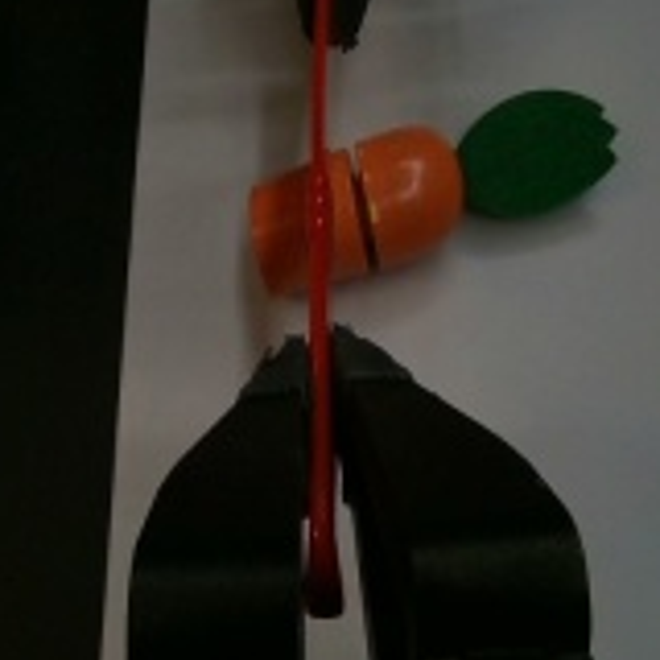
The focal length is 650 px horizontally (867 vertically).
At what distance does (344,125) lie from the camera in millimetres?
281

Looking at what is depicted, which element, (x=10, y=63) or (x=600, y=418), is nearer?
(x=600, y=418)

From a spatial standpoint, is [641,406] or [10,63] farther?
[10,63]

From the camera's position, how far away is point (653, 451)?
23.1 cm

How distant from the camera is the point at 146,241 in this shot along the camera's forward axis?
0.282 m

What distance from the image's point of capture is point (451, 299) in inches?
10.02

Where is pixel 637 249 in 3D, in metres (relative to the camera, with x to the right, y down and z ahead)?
(0.116, -0.023, 0.251)

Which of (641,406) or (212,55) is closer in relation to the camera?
(641,406)

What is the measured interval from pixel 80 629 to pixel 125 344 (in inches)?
3.37

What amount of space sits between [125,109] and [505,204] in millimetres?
180

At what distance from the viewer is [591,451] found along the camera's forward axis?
0.766ft

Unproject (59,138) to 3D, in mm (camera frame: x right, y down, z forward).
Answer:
(-133, -71, 307)

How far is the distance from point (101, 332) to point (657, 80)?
0.245m

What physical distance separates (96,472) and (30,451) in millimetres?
32

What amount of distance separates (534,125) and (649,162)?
0.155 ft

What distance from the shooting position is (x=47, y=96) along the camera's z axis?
0.315 m

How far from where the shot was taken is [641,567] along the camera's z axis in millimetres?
222

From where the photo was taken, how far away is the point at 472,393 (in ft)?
0.798

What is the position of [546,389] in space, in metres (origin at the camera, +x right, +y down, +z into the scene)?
(0.078, 0.016, 0.241)

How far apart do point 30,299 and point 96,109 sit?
0.253 feet

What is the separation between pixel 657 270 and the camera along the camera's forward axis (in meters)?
0.248
